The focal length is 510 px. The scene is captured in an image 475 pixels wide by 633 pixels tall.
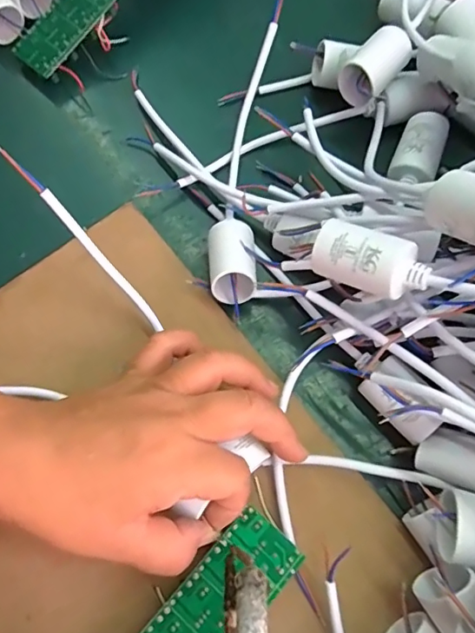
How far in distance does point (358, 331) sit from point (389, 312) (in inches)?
0.91

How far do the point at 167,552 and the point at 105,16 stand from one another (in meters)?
0.340

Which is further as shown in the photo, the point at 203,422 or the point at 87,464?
the point at 203,422

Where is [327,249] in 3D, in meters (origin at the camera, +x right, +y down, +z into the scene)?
(0.042, -0.031, 0.241)

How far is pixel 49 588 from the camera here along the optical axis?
259 millimetres

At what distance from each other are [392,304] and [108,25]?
27.3 centimetres

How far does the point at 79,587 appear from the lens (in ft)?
0.849

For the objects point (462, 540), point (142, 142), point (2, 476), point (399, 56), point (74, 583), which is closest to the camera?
point (2, 476)

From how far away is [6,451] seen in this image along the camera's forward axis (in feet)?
0.687

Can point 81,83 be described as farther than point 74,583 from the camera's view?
Yes

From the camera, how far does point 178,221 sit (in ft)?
1.077

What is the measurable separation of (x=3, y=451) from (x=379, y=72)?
0.946 ft

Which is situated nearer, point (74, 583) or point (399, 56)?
point (74, 583)

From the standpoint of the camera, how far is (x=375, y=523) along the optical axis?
268 millimetres

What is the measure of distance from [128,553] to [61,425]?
2.45 inches

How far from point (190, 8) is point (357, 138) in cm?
16.7

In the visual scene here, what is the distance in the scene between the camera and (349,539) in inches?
10.49

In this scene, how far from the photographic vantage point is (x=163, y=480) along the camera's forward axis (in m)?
0.213

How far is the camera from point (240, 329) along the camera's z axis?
0.994ft

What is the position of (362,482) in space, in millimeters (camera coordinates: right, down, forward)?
(68, 91, 277)

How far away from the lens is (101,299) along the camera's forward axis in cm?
30.4

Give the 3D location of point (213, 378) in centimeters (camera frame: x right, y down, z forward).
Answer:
(-1.2, 3.0, 24.6)

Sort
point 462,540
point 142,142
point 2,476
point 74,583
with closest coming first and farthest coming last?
1. point 2,476
2. point 462,540
3. point 74,583
4. point 142,142
